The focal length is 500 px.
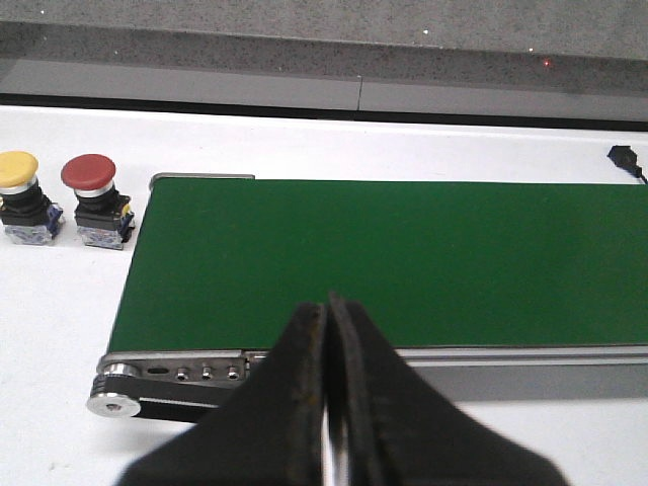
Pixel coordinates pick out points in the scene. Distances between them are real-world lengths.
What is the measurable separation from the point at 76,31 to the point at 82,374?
339mm

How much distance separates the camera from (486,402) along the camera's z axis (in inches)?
13.80

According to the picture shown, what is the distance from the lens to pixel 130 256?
1.376 ft

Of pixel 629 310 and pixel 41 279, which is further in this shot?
pixel 41 279

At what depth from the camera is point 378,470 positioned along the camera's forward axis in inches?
2.53

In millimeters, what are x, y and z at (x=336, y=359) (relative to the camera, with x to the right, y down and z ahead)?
(2, 29, 105)

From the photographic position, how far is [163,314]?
0.993ft

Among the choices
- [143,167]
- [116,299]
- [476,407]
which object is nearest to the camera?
[476,407]

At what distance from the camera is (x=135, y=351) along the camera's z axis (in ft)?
0.927

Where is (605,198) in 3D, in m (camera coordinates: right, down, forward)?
(0.227, -0.017, 0.405)

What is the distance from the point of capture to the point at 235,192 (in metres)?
0.381

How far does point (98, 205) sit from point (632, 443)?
1.376ft

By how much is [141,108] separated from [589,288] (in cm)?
48.2

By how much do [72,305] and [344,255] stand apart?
213 millimetres

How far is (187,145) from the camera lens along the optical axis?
0.526 meters

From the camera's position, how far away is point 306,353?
0.090m

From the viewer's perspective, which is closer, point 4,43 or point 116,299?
point 116,299

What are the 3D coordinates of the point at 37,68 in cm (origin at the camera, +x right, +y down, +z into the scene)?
(-30.3, -16.1, 52.9)

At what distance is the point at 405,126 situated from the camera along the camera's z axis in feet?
1.899

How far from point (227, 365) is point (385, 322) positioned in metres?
0.098

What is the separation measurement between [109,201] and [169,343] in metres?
0.159

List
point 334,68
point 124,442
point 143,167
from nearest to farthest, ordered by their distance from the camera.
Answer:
1. point 124,442
2. point 143,167
3. point 334,68

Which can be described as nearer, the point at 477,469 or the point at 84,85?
the point at 477,469
